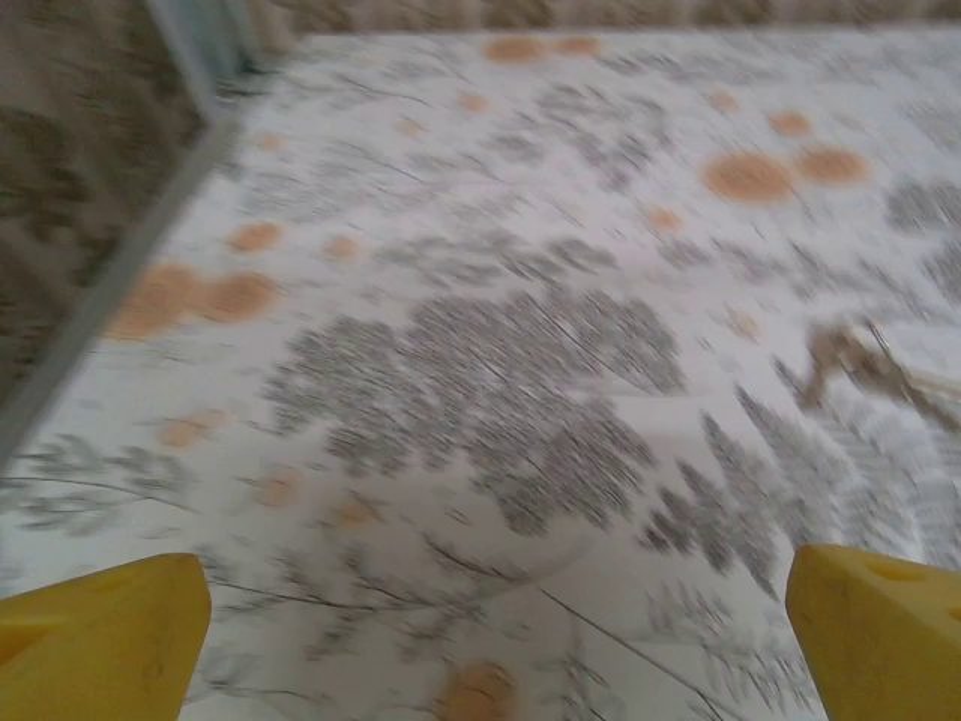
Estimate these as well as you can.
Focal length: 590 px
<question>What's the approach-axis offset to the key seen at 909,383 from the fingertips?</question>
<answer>11.1 cm.</answer>
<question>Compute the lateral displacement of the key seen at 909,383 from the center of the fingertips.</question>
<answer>Right: 14.7 cm.</answer>
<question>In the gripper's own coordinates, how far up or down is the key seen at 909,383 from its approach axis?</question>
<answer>Down: 2.4 cm.</answer>
